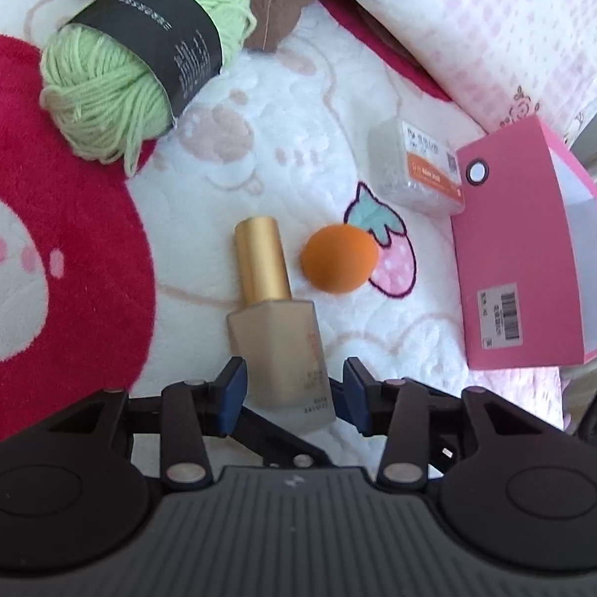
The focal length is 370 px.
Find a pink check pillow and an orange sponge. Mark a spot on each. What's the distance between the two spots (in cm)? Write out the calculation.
Pink check pillow: pixel (487, 38), depth ≈ 27.0 cm
Orange sponge: pixel (338, 256), depth ≈ 19.6 cm
Gap in the image plane ≈ 28.3 cm
Depth gap = 27.0 − 19.6 = 7.4 cm
Total distance = √(gap in the image plane² + depth gap²) = √(28.3² + 7.4²) = 29.3 cm
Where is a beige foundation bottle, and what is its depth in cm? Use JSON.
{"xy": [275, 340], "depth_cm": 15.2}
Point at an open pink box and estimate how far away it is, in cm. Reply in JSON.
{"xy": [521, 252], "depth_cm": 24.8}
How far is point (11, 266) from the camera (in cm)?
12.6
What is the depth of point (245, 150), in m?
0.207
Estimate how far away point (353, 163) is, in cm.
25.1
